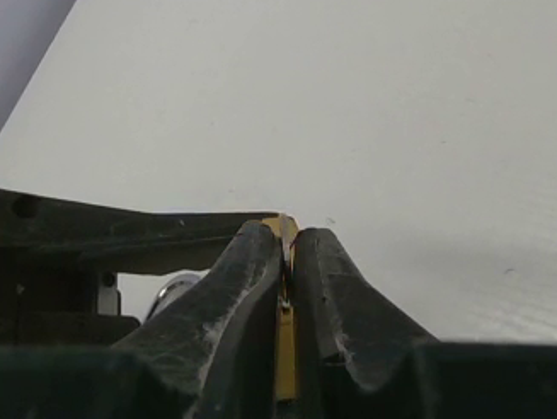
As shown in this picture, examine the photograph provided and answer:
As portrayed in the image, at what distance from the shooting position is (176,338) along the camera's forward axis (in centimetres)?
8.6

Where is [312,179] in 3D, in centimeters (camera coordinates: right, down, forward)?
(2.0, -1.8, 38.8)

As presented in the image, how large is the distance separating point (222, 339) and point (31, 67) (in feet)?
2.527

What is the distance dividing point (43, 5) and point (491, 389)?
0.827 metres

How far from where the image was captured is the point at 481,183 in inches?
12.34

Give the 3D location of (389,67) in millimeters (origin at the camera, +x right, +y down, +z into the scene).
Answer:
(65, -83, 385)

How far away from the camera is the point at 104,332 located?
0.242 m

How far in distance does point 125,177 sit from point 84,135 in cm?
10.3

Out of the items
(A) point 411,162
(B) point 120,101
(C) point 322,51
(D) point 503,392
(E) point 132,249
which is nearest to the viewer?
(D) point 503,392

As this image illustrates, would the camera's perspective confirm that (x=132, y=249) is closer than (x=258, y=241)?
No

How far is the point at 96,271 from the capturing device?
0.231 meters

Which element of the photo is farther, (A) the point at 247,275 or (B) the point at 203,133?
(B) the point at 203,133

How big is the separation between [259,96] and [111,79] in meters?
0.214

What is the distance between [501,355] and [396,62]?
1.190ft

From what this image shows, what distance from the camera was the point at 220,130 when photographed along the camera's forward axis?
0.467m

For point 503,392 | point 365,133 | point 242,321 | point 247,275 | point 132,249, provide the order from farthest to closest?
point 365,133
point 132,249
point 247,275
point 242,321
point 503,392

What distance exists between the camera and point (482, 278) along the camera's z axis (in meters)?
0.294

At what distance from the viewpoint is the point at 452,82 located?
350mm

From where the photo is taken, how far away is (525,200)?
29.5 centimetres

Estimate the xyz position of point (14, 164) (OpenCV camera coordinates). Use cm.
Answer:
(-26.2, -4.6, 67.0)

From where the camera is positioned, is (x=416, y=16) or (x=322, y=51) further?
(x=322, y=51)

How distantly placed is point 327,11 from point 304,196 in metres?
0.142

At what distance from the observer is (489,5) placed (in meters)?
0.354
